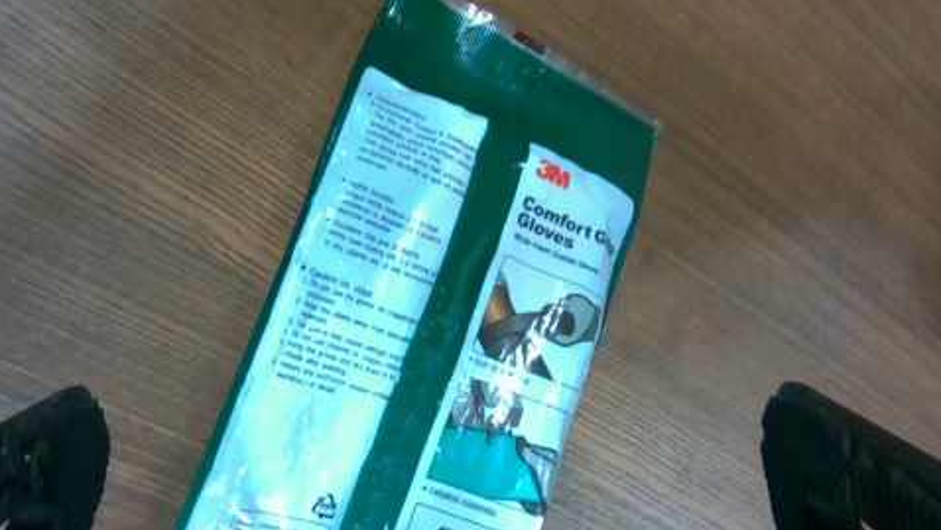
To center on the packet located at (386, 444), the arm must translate left.
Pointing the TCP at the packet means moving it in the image down.
